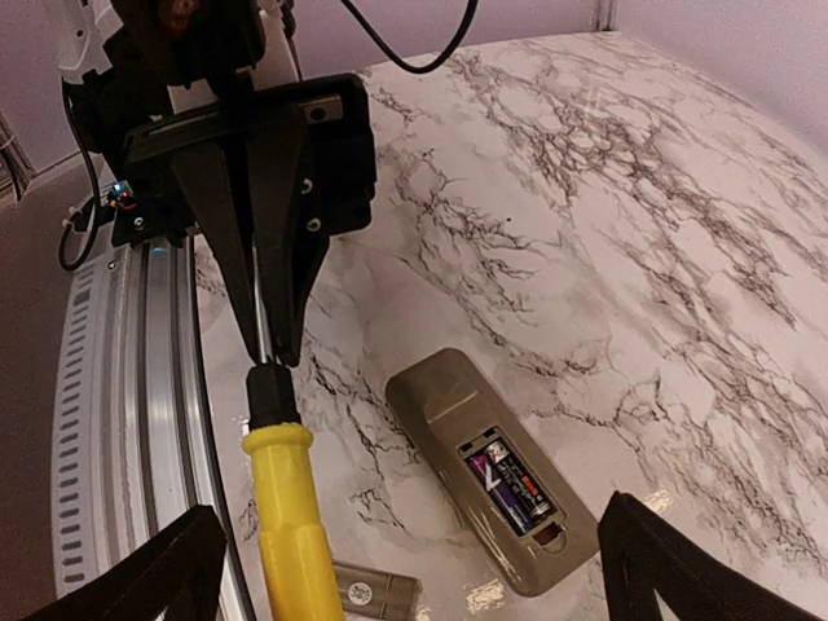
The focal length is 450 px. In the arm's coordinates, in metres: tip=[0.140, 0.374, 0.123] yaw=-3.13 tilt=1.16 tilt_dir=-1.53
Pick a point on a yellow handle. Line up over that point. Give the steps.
Yellow handle: pixel (300, 576)
Where the gripper would land: (430, 574)
Error right in the image: about -0.025 m
Error up in the image: about -0.012 m
Image right, in the arm's axes = (cos(yaw), sin(yaw)) = (cos(-3.13), sin(-3.13)) = (-1.000, -0.012)
Image up, in the arm's axes = (-sin(yaw), cos(yaw)) = (0.012, -1.000)
Move = error right * image right + error up * image up = -0.025 * (-1.000, -0.012) + (-0.012) * (0.012, -1.000) = (0.025, 0.012) m
Target = tip + move = (0.140, 0.374) + (0.025, 0.012) = (0.165, 0.386) m
Distance to move = sqrt(0.025^2 + 0.012^2) = 0.028 m
Lined up to begin with (within 0.02 m)? 0.028 >= 0.02, so no
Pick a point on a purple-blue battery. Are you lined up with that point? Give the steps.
Purple-blue battery: pixel (489, 478)
Where the gripper would land: (430, 574)
Error right in the image: about 0.028 m
Error up in the image: about 0.042 m
Image right, in the arm's axes = (cos(yaw), sin(yaw)) = (cos(-3.13), sin(-3.13)) = (-1.000, -0.012)
Image up, in the arm's axes = (-sin(yaw), cos(yaw)) = (0.012, -1.000)
Move = error right * image right + error up * image up = 0.028 * (-1.000, -0.012) + 0.042 * (0.012, -1.000) = (-0.027, -0.042) m
Target = tip + move = (0.140, 0.374) + (-0.027, -0.042) = (0.113, 0.332) m
Distance to move = sqrt((-0.027)^2 + (-0.042)^2) = 0.050 m
Lined up (within 0.02 m)? 0.050 >= 0.02, so no
